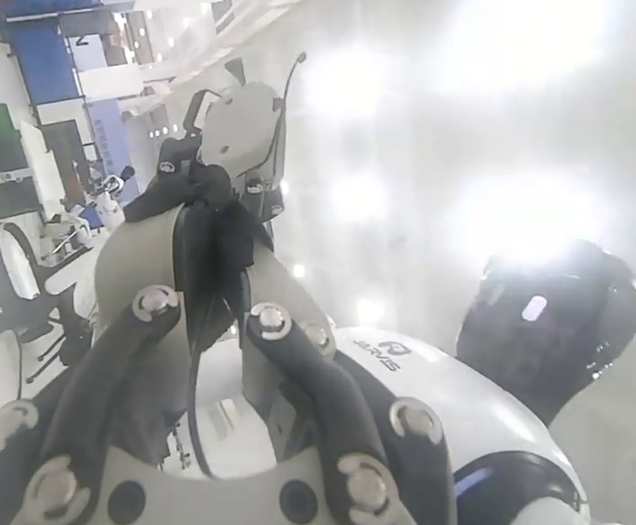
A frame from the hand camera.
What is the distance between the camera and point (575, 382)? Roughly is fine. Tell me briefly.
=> 0.6m, roughly.
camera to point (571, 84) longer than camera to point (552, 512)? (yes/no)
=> yes
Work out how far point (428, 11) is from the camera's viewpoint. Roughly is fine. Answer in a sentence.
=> It's 4.4m away.
